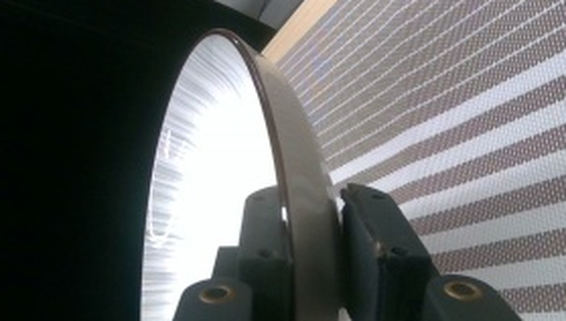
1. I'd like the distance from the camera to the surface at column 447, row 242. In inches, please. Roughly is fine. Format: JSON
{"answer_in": 9}
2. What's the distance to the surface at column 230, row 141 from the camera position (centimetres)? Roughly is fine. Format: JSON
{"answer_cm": 21}
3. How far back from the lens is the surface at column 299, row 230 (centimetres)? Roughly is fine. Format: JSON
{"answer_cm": 9}
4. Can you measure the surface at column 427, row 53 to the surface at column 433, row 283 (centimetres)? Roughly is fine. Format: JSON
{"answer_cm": 24}
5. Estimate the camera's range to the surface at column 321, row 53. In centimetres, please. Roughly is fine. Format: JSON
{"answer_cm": 40}
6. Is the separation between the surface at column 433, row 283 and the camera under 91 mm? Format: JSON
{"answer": true}
